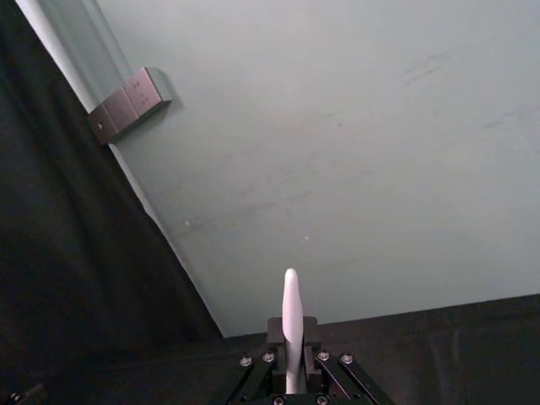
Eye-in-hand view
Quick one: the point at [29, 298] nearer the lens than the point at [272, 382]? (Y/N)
N.

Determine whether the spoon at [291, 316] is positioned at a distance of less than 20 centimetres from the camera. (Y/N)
Y.

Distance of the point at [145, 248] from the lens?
94.6 centimetres.

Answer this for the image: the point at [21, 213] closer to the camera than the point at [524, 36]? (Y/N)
N.

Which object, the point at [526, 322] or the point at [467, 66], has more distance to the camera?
The point at [467, 66].

